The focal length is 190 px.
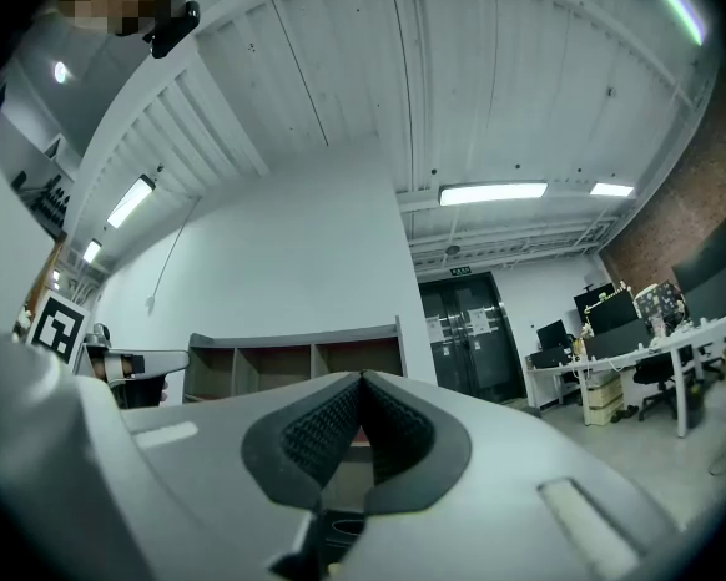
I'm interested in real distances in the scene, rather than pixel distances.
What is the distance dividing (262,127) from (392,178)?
1284mm

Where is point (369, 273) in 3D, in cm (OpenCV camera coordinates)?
(2.8, -6.8, 75.5)

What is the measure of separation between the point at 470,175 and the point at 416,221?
856mm

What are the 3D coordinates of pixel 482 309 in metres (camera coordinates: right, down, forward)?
(2.120, 0.357, 3.028)

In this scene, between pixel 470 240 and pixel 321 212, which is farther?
pixel 470 240

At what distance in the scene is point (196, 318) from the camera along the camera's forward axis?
0.865 metres

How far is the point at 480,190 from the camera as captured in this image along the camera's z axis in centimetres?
136.2

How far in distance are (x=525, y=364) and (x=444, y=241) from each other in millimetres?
2377

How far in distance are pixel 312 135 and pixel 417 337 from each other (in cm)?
170.6

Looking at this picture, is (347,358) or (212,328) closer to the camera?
(347,358)

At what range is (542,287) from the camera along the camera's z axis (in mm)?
2694

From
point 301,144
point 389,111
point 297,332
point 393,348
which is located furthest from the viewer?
point 301,144

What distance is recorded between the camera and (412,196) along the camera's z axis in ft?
6.041

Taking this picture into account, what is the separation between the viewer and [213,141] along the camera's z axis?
110.5 centimetres

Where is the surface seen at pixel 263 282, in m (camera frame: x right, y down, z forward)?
(-0.479, -0.037, 0.852)

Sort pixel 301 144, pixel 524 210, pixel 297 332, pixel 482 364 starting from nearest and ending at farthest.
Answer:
pixel 297 332, pixel 301 144, pixel 524 210, pixel 482 364

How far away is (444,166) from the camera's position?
5.218 feet

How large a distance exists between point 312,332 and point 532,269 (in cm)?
409.5

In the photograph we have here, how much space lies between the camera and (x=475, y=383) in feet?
8.511

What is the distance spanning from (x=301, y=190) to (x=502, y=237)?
2788mm

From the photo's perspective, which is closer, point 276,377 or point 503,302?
point 276,377

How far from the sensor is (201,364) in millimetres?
673

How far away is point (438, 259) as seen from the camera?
3.113 metres
